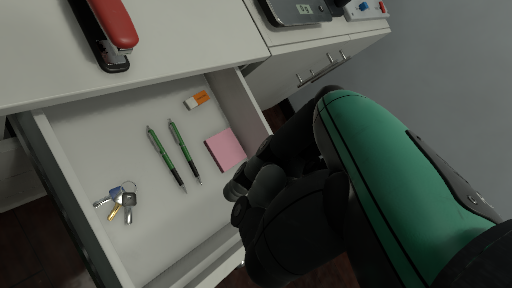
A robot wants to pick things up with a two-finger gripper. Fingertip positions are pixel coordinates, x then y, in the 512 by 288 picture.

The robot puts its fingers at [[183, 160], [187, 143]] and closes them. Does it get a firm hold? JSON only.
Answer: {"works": false, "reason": "slips"}

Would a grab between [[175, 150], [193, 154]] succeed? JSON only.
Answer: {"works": false, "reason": "slips"}

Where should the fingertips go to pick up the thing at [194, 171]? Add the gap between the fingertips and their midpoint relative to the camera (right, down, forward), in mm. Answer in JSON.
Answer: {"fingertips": [[177, 154], [192, 148]], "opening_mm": 37, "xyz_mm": [-135, 15, 578]}

